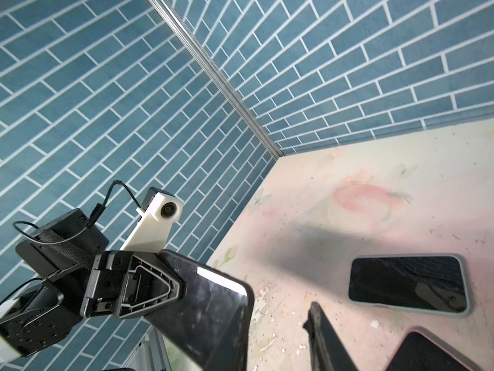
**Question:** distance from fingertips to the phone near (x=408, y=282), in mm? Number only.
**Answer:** 284

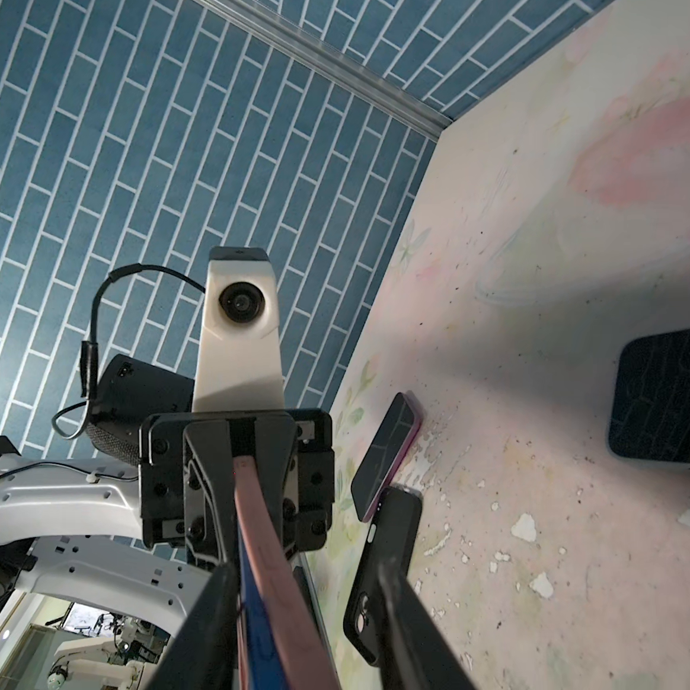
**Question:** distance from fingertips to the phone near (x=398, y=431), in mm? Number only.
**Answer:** 401

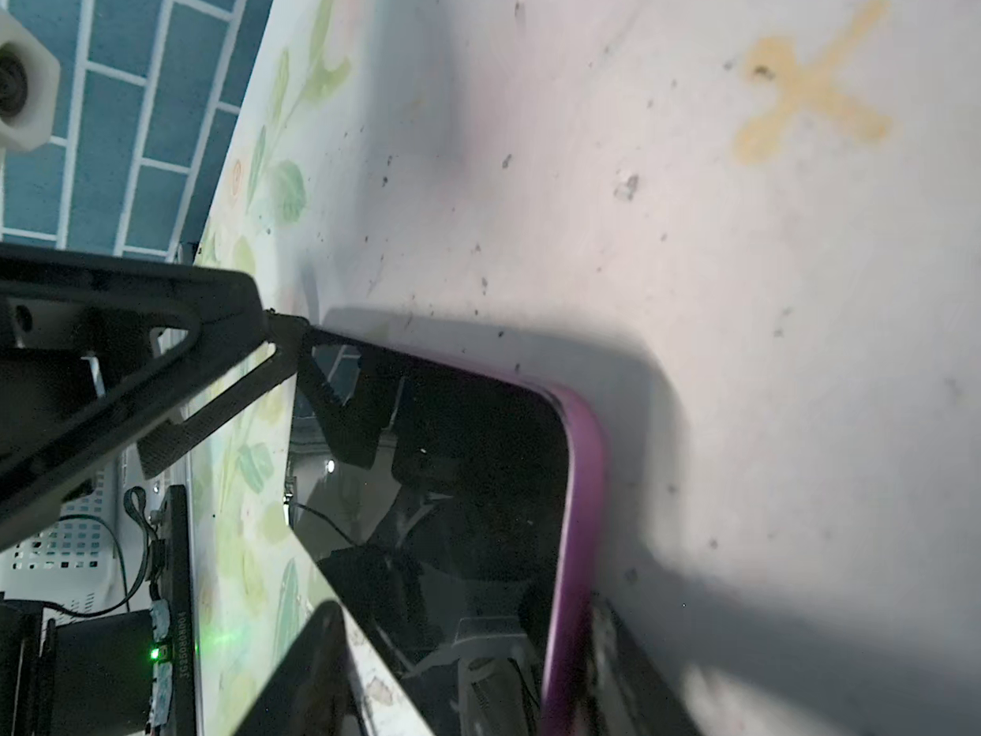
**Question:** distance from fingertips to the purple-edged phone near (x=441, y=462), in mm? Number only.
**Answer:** 33

